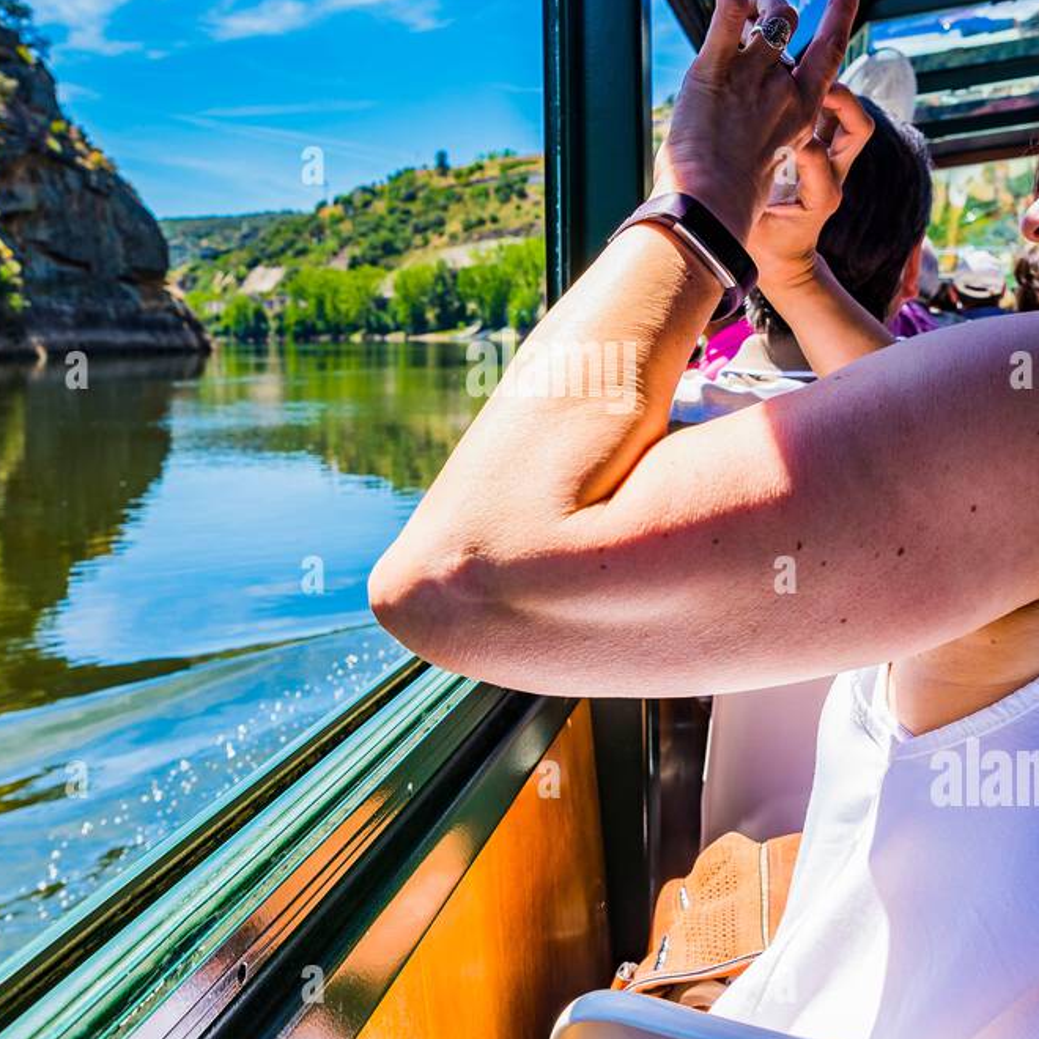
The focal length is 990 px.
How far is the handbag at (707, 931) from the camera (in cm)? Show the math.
Endpoints: (787, 834), (698, 1009)
True size ≈ 22.3 cm
Size in pixels = √((787 - 698)² + (1009 - 834)²) = 196 px
Distance from the camera = focal length · true size / size in pixels = 990 · 22.3 / 196 = 112.6 cm
